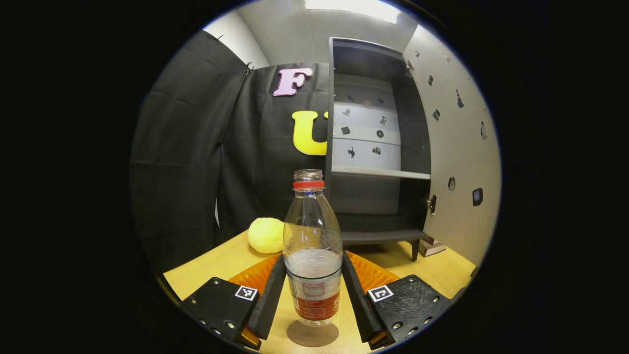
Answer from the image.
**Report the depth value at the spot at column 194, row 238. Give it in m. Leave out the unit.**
0.728

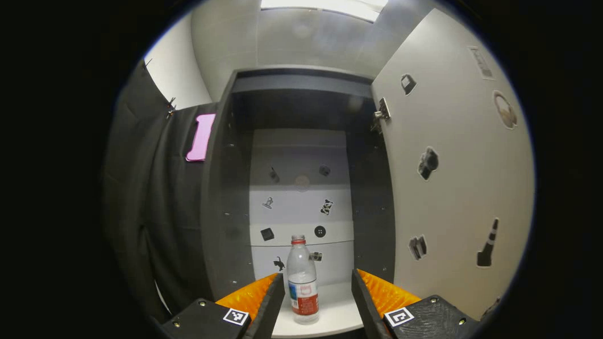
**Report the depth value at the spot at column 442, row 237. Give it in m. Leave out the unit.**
0.170

